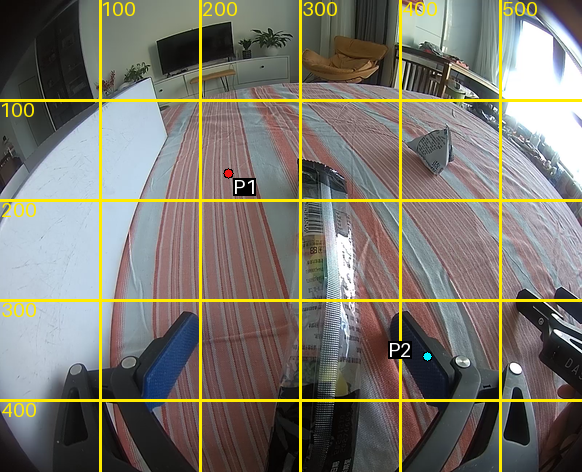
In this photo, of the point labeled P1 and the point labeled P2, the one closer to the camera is the point labeled P2.
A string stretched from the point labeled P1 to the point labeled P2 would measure 19.6 centimeters.
